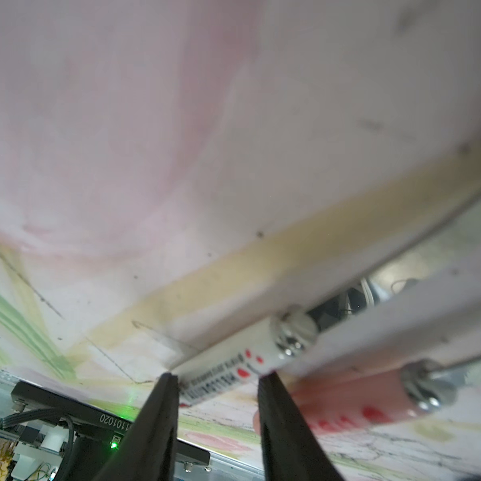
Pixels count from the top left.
Q: Compute the displacement from the fingertips to the white handle @ <229, 366> in the end-effector frame. Measure in mm.
A: 2mm right, 28mm up and 14mm back, relative to the hand.
